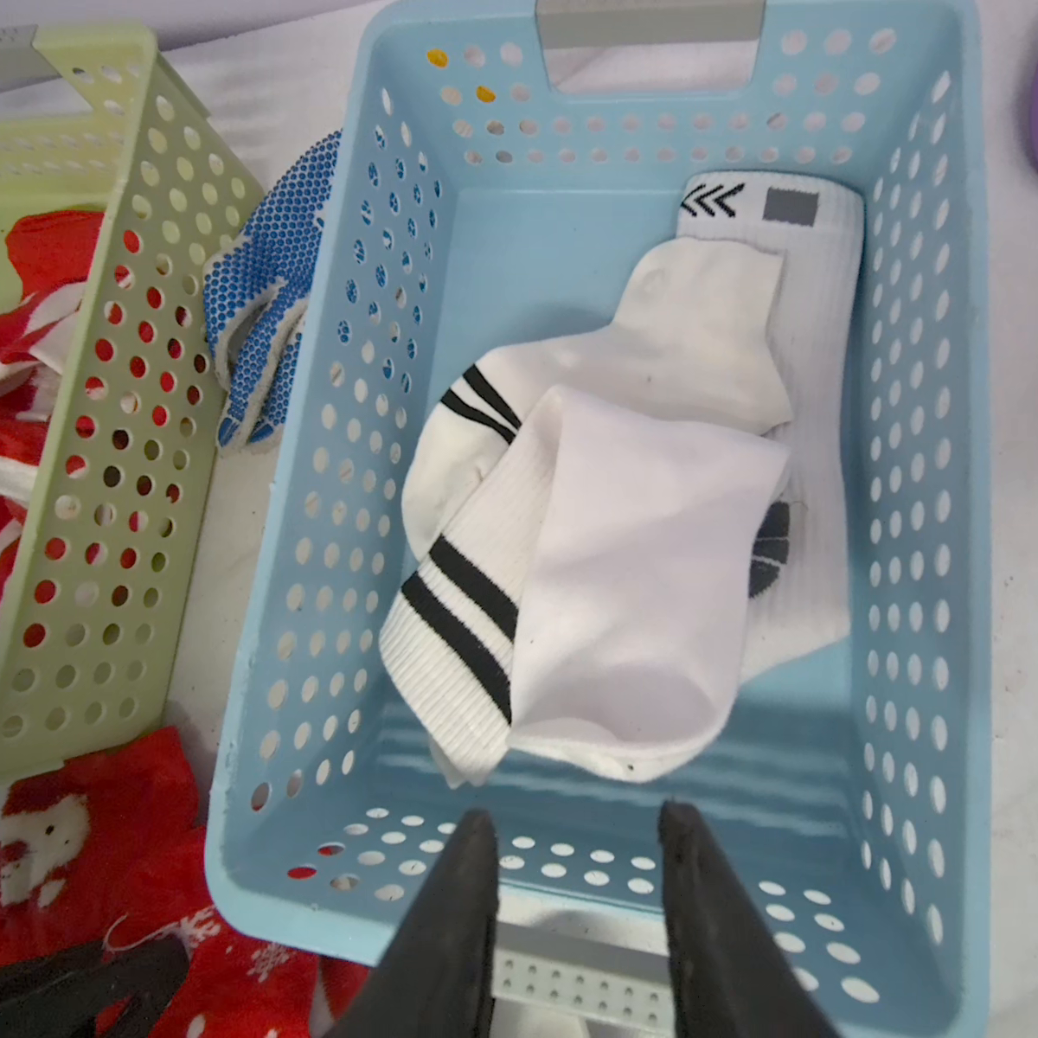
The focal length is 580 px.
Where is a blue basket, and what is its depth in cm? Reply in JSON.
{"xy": [506, 189], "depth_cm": 28.6}
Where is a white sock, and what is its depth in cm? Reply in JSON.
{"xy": [800, 218], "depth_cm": 24.7}
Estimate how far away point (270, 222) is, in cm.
29.6
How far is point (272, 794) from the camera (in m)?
0.19
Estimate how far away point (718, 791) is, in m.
0.23
